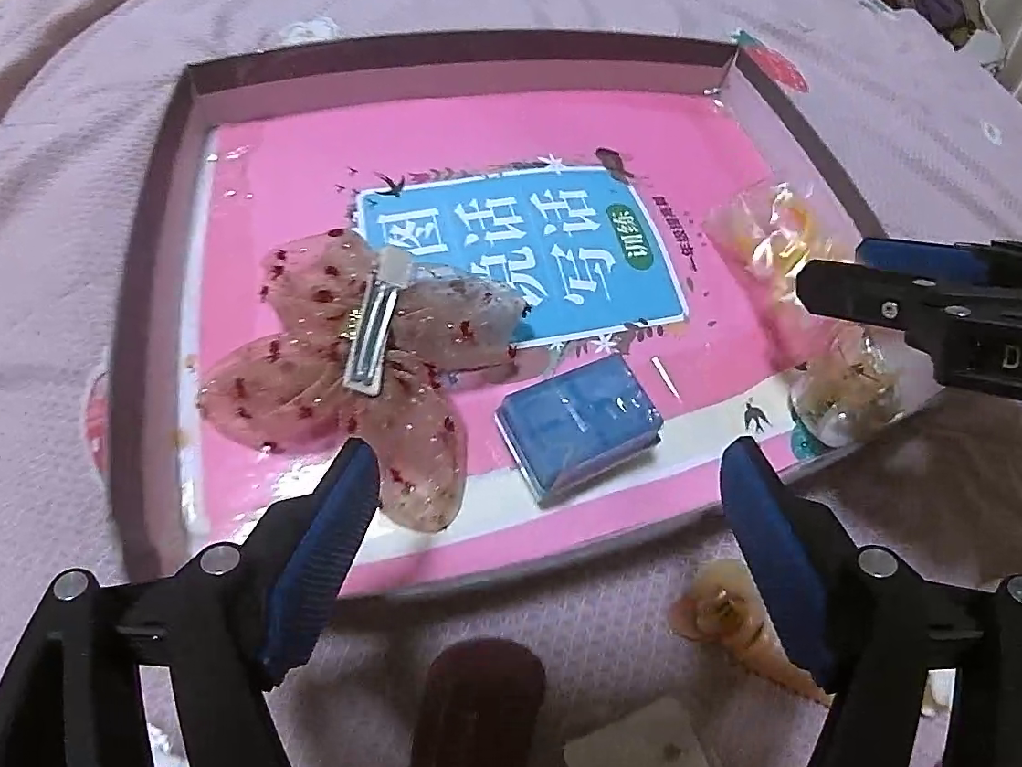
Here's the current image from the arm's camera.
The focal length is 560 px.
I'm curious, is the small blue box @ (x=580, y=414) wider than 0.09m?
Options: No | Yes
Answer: No
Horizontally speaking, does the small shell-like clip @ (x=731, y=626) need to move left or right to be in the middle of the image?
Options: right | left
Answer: left
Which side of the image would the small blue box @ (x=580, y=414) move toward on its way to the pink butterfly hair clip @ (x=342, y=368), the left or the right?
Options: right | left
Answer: left
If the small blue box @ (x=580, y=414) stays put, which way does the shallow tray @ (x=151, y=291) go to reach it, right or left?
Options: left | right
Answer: right
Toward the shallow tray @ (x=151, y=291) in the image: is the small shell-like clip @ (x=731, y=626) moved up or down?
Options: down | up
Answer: up
